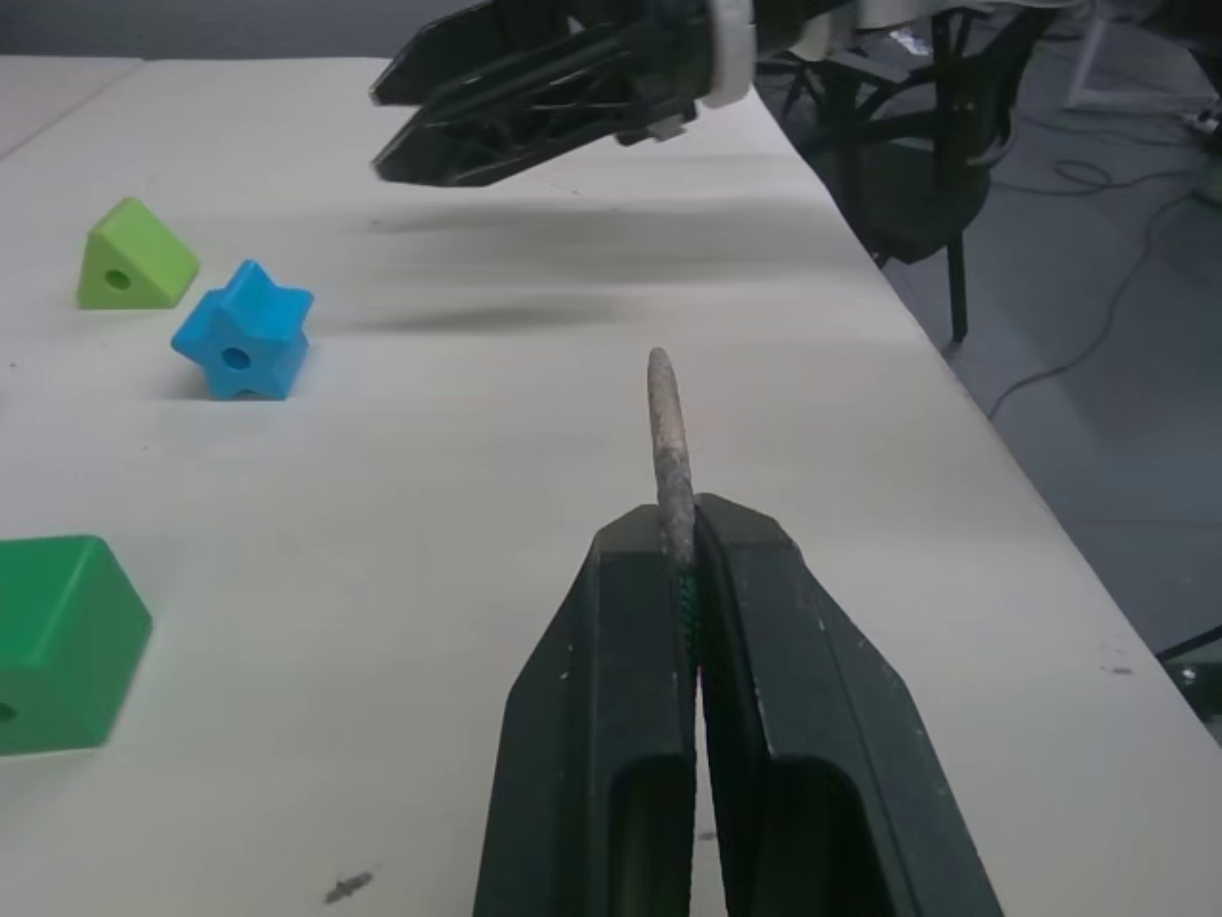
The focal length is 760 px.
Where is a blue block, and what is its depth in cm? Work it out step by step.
Position in the image: (243, 335)
Opposite edges: (213, 396), (275, 284)
Span in the image = sqrt((275 - 213)^2 + (396 - 284)^2) = 128 px
Actual span ≈ 3.8 cm
Distance from the camera = focal length * actual span / span in the image = 760 * 3.8 / 128 = 22.6 cm
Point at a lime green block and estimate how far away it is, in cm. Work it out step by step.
Position in the image: (73, 619)
Opposite edges: (75, 537), (75, 747)
Span in the image = 747 - 537 = 210 px
Actual span ≈ 3.9 cm
Distance from the camera = focal length * actual span / span in the image = 760 * 3.9 / 210 = 14.1 cm
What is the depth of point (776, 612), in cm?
7.1
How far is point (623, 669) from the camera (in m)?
0.065
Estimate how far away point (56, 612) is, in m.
0.131
